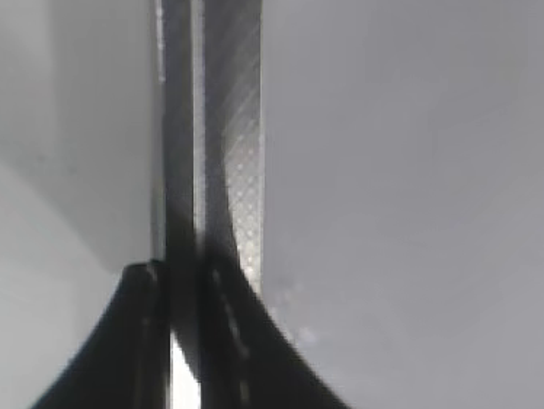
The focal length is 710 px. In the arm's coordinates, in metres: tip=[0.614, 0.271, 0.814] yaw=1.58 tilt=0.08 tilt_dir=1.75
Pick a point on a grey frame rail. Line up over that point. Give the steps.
Grey frame rail: pixel (214, 21)
Going straight down, the gripper lands at: (182, 315)
Error right in the image ≈ 0.003 m
Error up in the image ≈ 0.053 m
Image right, in the arm's axes = (cos(yaw), sin(yaw)) = (cos(1.58), sin(1.58)) = (-0.009, 1.000)
Image up, in the arm's axes = (-sin(yaw), cos(yaw)) = (-1.000, -0.009)
Move = error right × image right + error up × image up = 0.003 × (-0.009, 1.000) + 0.053 × (-1.000, -0.009) = (-0.053, 0.003) m
New position = tip + move = (0.614, 0.271) + (-0.053, 0.003) = (0.561, 0.274) m
Distance to move = √((-0.053)² + 0.003²) = 0.053 m
Lined up before moving (within 0.02 m)? 0.053 ≥ 0.02, so no
